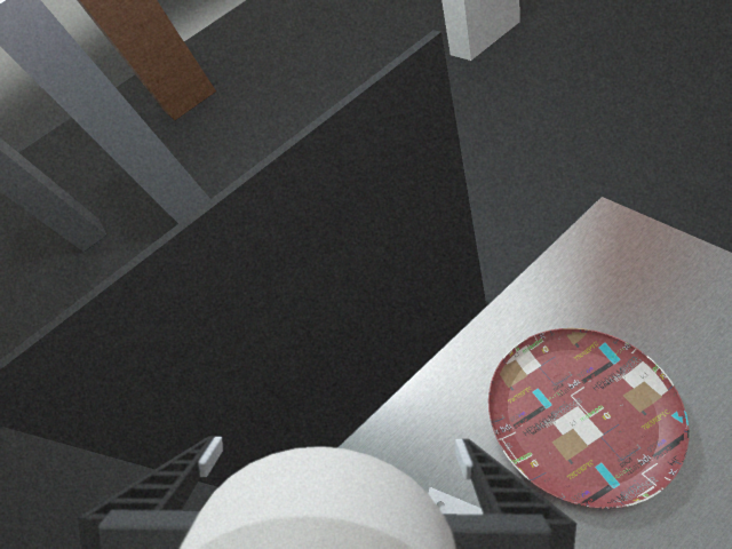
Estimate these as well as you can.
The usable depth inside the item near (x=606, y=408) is 1.9 centimeters.
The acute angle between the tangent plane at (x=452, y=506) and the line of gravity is 90°.
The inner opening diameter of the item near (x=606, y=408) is 20.4 centimeters.
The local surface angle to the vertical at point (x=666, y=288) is 90°.
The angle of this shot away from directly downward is 40°.
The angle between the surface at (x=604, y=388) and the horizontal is 0°.
